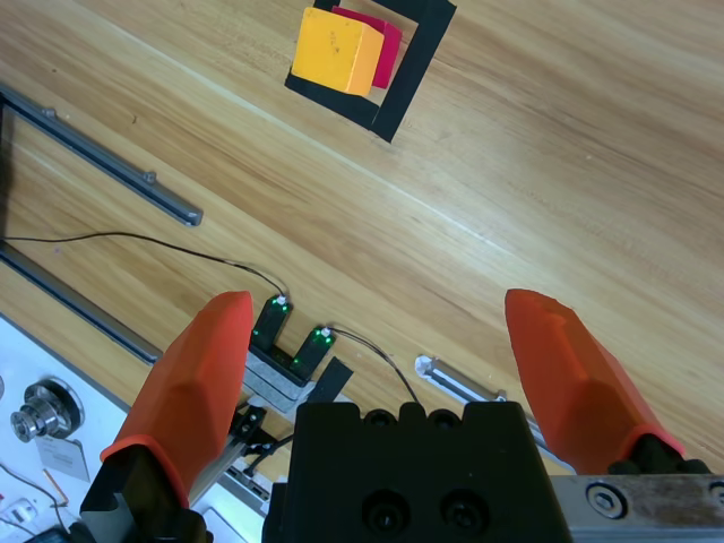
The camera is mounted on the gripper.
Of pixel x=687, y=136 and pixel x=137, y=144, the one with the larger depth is pixel x=137, y=144.
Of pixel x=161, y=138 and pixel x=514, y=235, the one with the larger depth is pixel x=161, y=138.
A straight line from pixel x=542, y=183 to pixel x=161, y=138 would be 0.345 m long.
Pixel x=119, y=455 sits 0.080 m from the camera.
